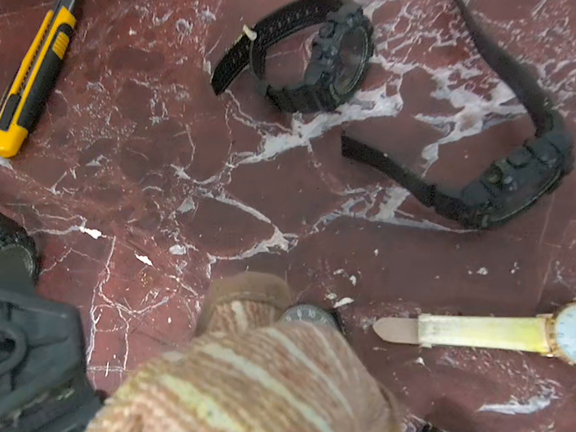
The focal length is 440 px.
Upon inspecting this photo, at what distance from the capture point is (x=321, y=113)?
32.0cm

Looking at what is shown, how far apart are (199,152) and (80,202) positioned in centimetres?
10.7

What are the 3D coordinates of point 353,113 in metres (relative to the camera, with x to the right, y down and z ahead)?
(0.040, -0.064, 0.317)

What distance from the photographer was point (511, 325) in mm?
258

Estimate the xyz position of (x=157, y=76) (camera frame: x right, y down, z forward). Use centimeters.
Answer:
(-10.8, -10.7, 35.0)

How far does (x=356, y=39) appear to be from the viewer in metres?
0.291

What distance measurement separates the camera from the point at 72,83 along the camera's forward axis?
1.194ft

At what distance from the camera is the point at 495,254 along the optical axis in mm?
282

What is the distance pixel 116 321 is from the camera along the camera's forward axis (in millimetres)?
302

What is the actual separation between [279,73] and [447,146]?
0.401ft

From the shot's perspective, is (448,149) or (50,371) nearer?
(50,371)

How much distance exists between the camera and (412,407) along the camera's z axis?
0.265 meters

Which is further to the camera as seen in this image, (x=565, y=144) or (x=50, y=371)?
(x=565, y=144)

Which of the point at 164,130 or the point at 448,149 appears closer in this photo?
the point at 448,149

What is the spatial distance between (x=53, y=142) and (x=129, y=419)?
34.5 cm

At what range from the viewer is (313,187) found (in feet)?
1.008

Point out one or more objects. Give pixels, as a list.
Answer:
- watch [8,247]

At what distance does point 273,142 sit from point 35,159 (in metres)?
0.211
